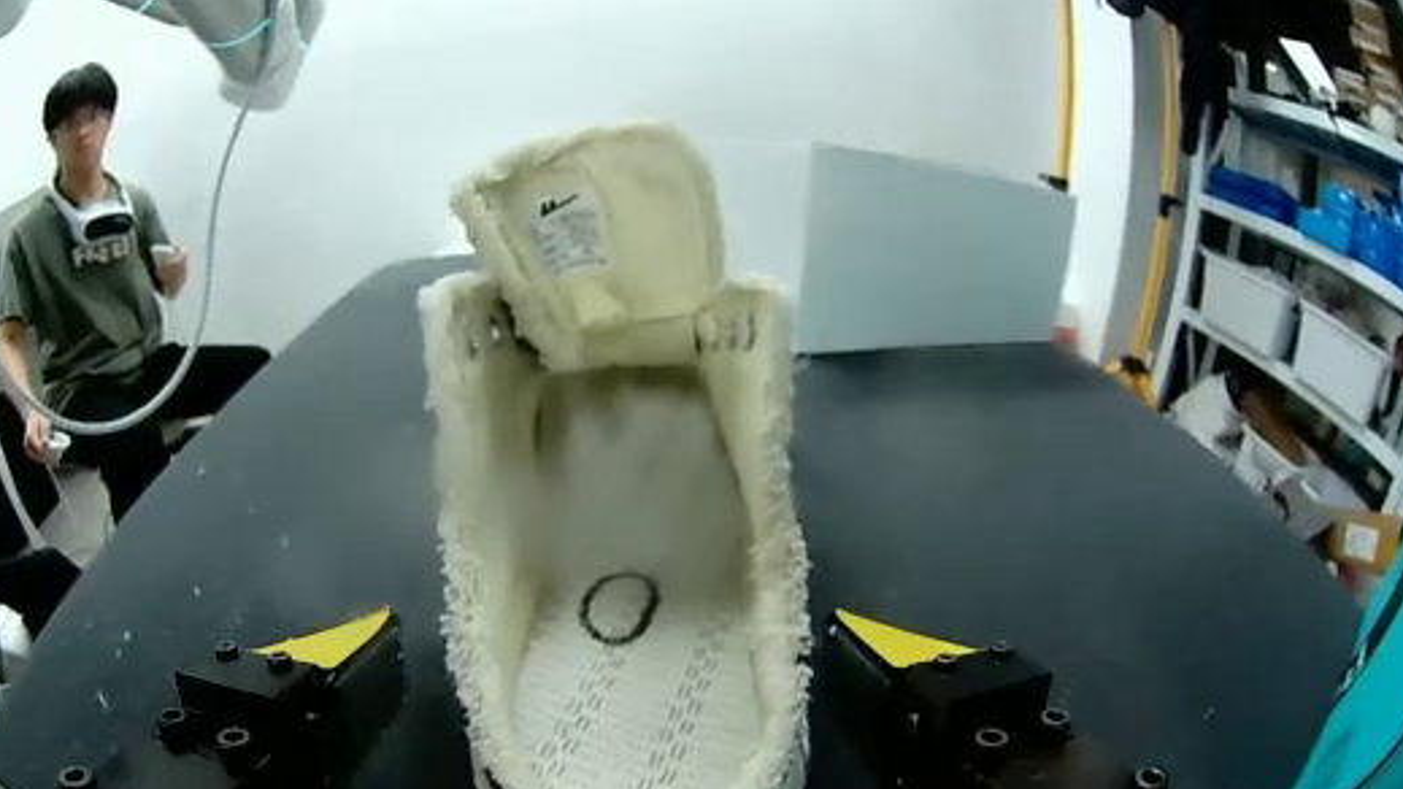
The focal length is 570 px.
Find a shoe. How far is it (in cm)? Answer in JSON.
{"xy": [617, 566], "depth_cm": 17.7}
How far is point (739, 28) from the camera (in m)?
1.018
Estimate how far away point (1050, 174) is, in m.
1.015
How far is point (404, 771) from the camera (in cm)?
12.0
